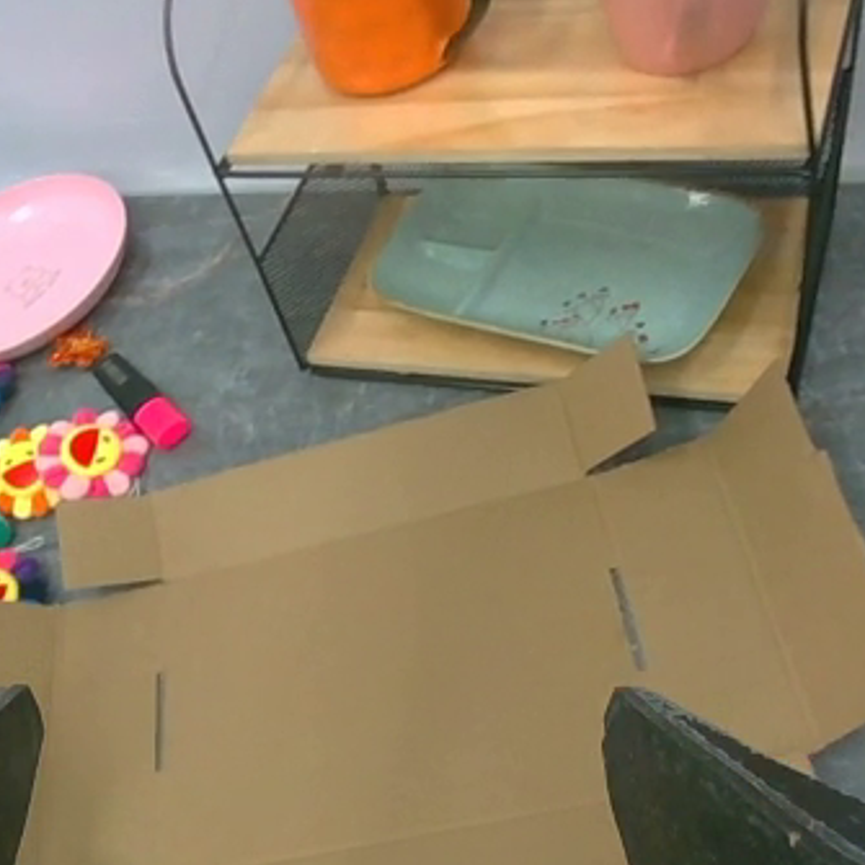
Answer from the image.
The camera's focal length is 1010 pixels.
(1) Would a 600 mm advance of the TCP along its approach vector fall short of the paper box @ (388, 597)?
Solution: Nope
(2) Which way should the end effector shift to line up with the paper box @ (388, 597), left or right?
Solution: right
